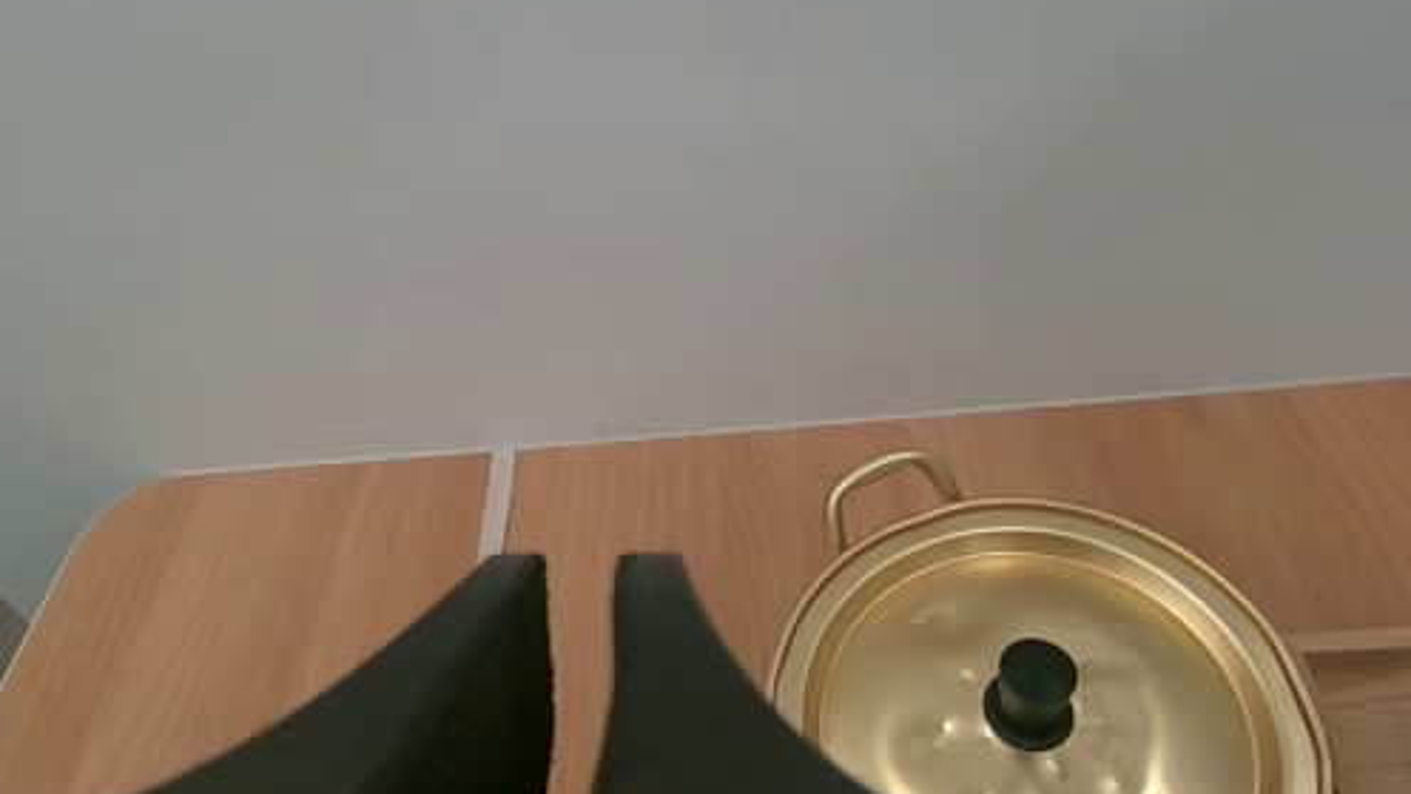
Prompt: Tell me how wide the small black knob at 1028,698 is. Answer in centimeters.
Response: 2.4 centimeters

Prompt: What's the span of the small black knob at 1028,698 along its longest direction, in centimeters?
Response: 3.4 centimeters

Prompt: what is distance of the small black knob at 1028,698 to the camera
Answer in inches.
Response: 12.8 inches

